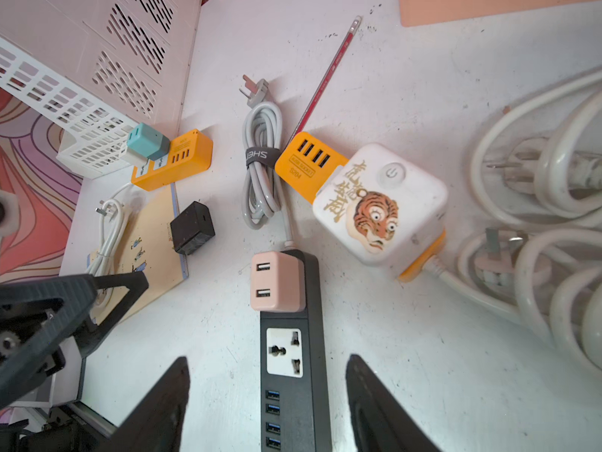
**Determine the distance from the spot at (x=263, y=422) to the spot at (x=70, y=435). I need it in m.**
Approx. 0.342 m.

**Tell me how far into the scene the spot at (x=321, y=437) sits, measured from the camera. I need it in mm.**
Approx. 199 mm.

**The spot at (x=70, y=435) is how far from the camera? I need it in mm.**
Approx. 321 mm.

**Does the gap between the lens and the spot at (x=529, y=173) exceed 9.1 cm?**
Yes.

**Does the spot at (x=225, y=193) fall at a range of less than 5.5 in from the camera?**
No.

